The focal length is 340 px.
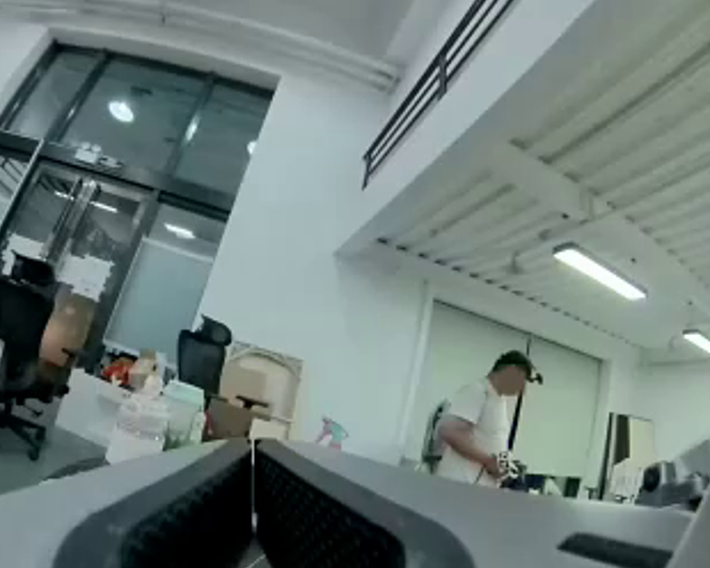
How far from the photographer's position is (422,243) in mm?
3746

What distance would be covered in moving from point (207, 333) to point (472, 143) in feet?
6.569

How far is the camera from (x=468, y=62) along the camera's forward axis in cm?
231.8

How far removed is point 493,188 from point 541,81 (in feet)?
3.830

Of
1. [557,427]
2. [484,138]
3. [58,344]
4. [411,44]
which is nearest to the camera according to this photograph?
[484,138]

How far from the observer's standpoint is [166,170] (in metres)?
3.403

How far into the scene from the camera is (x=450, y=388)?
4.043 m

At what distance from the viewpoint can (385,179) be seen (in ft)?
9.491

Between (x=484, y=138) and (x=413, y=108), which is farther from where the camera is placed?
(x=413, y=108)

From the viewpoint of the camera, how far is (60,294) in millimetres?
2767

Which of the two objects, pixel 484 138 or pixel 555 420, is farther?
pixel 555 420

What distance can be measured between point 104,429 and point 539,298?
16.632 feet

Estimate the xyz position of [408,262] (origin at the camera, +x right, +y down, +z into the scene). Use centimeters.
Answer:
(60.6, -24.1, 398.0)

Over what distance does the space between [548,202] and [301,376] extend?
2.526m

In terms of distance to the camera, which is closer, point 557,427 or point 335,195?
point 335,195

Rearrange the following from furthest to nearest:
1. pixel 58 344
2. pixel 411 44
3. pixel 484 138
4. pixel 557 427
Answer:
1. pixel 557 427
2. pixel 411 44
3. pixel 58 344
4. pixel 484 138

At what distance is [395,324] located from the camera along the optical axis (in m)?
3.779

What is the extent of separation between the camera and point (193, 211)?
3.476 meters

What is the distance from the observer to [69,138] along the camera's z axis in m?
3.065

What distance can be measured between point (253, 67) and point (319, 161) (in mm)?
1550

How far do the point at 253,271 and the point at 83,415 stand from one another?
80.35 inches

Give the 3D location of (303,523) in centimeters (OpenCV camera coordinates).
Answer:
(-1.0, 6.4, 8.1)

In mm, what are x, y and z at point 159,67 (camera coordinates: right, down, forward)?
(-2482, -3003, 3667)
